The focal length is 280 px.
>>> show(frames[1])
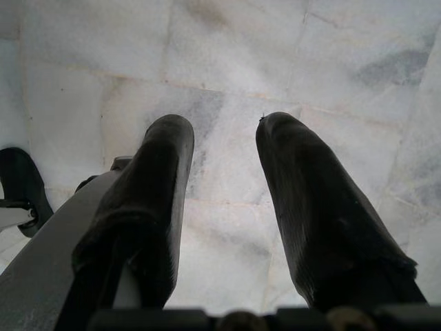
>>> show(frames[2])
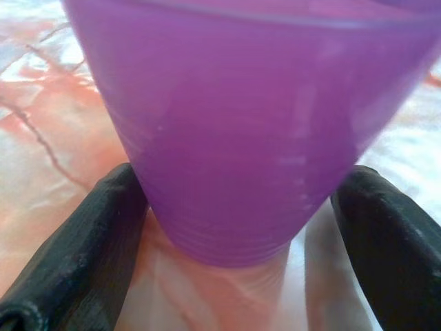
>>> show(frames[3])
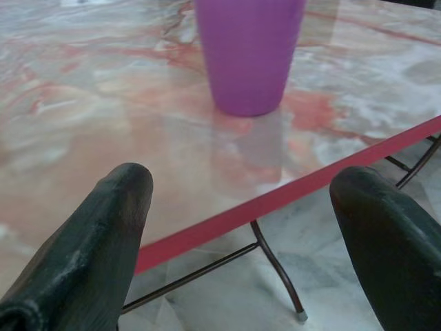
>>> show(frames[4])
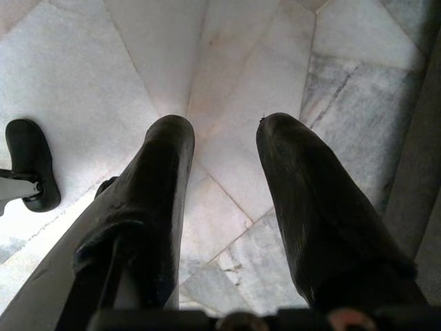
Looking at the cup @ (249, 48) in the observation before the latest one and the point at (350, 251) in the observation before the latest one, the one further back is the cup @ (249, 48) in the observation before the latest one.
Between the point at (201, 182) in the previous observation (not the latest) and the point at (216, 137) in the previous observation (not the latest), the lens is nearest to the point at (201, 182) in the previous observation (not the latest).
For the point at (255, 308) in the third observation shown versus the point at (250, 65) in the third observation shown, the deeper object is the point at (255, 308) in the third observation shown.
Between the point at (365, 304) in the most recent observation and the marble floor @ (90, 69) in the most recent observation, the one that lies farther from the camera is the marble floor @ (90, 69) in the most recent observation.
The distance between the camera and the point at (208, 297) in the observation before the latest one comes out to 789 mm.
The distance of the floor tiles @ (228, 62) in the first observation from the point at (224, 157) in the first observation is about 209 mm.
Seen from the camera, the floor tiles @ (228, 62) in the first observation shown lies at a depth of 597 mm.
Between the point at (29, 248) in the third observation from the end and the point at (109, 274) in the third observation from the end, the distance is 49 mm.
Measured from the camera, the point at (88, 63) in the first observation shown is 566 mm away.
